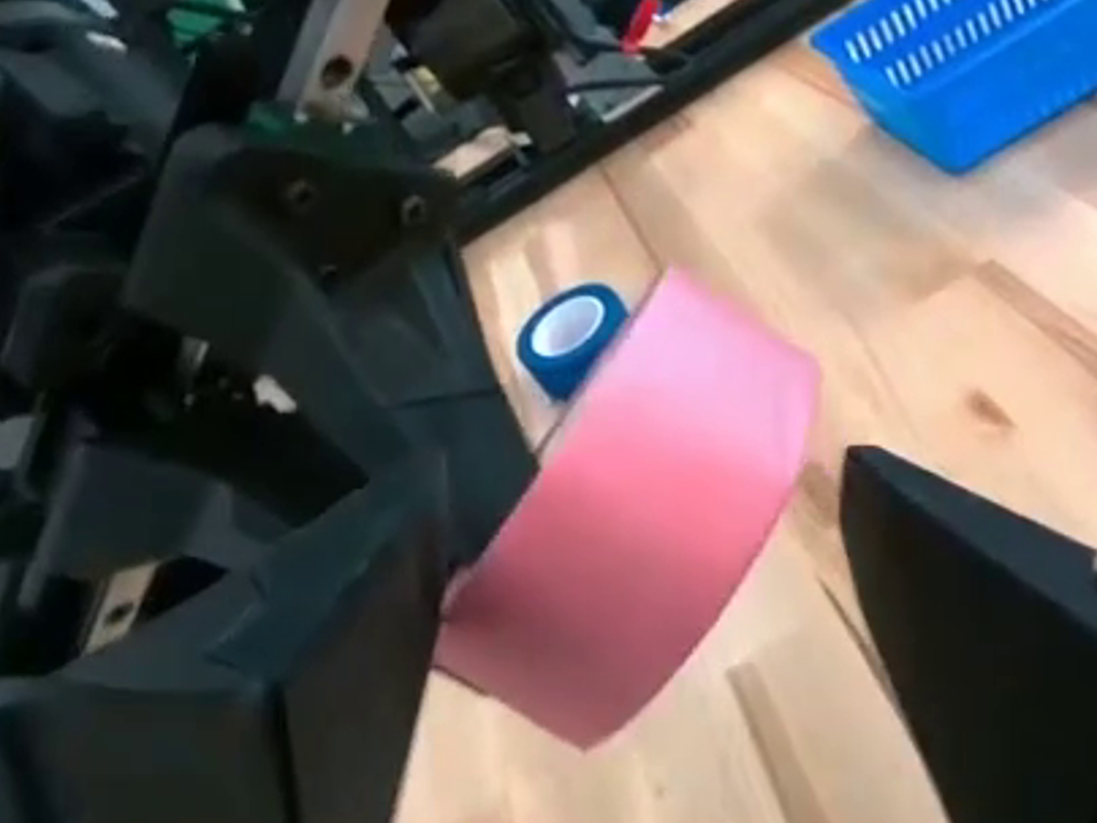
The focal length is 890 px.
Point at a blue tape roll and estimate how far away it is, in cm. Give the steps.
Position in the image: (577, 321)
Edges: (533, 374), (616, 292)
Size in pixels = √((616 − 533)² + (374 − 292)²) = 117 px
Physical size ≈ 6.0 cm
Distance = focal length × physical size / size in pixels = 890 × 6.0 / 117 = 45.6 cm
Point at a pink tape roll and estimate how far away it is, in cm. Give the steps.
Position in the image: (596, 590)
Edges: (546, 461), (736, 583)
Size in pixels = √((736 − 546)² + (583 − 461)²) = 226 px
Physical size ≈ 2.4 cm
Distance = focal length × physical size / size in pixels = 890 × 2.4 / 226 = 9.5 cm
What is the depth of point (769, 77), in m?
0.59
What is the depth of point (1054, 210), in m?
0.37
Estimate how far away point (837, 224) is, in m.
0.44
